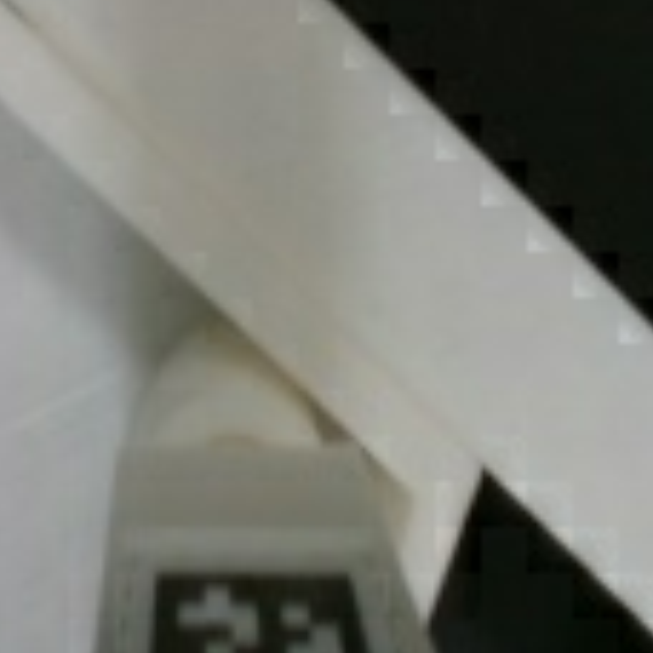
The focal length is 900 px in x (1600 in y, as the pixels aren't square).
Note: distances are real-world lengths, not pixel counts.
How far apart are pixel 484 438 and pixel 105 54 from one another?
2.34 inches

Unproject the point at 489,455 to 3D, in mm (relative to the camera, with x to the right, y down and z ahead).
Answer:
(23, 10, 130)

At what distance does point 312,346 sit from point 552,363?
33 mm

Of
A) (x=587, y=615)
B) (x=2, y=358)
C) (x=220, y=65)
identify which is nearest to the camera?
(x=220, y=65)

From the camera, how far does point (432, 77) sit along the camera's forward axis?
0.150 m

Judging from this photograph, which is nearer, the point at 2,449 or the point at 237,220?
the point at 237,220

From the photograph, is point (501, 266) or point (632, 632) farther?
point (632, 632)

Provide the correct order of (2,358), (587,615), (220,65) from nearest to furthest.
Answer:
(220,65) < (2,358) < (587,615)

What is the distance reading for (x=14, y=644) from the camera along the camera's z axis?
0.483 ft

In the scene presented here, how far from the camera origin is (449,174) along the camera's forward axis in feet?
0.406

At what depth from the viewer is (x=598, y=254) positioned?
0.158 metres

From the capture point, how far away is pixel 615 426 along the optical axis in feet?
0.433

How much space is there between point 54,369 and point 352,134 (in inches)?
2.18

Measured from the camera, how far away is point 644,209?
0.158m

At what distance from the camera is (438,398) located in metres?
0.128

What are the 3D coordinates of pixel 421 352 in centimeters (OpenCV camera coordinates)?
(1.3, 0.2, 12.6)

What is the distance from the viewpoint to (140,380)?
0.145m

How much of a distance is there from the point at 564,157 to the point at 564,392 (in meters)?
0.033

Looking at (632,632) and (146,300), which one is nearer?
(146,300)

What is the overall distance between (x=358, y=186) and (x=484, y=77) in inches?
1.52

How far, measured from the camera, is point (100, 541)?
147 millimetres

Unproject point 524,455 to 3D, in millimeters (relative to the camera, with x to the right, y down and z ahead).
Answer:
(27, 10, 131)
